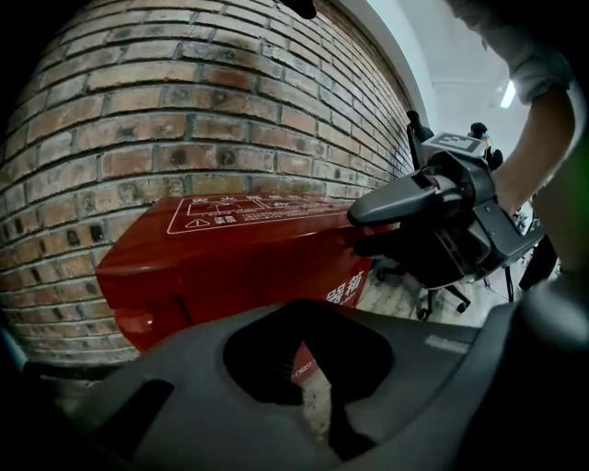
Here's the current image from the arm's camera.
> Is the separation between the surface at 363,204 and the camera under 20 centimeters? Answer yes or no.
Yes
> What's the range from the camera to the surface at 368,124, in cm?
47.6
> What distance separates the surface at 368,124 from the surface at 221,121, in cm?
59.6
